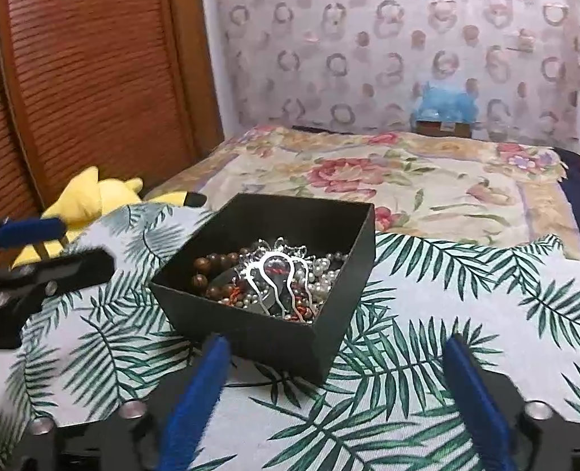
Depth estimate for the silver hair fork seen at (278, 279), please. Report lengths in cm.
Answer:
The silver hair fork seen at (278, 279) appears at a camera distance of 26.2 centimeters.
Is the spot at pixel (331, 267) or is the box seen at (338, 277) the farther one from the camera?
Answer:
Of the pair the spot at pixel (331, 267) and the box seen at (338, 277), the one farther out is the spot at pixel (331, 267).
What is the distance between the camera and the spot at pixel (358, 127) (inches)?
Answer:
The camera is separated from the spot at pixel (358, 127) by 80.7 inches.
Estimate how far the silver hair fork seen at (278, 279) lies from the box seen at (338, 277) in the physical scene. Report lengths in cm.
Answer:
The silver hair fork seen at (278, 279) lies at a distance from the box seen at (338, 277) of about 7.1 centimeters.
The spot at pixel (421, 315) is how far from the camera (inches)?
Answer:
The depth of the spot at pixel (421, 315) is 9.2 inches.
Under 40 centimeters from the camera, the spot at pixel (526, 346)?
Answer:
yes
